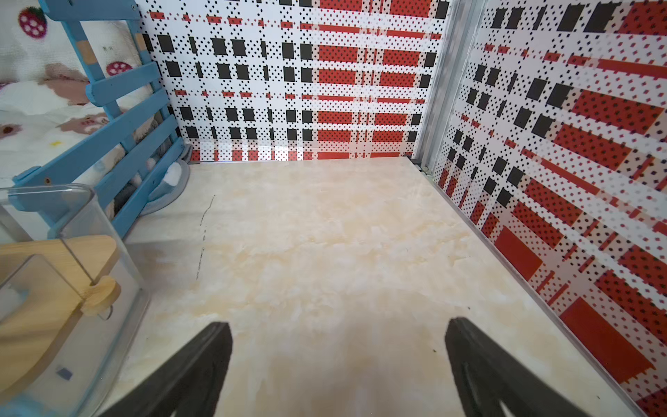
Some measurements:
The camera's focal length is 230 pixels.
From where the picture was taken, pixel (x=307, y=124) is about 0.472 m away.
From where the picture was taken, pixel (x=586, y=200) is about 0.257 m away.
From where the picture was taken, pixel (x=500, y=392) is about 0.073 m away.
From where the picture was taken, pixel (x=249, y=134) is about 0.469 m away.
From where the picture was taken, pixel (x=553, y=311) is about 0.296 m away.
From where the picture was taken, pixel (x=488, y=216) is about 0.392 m away.
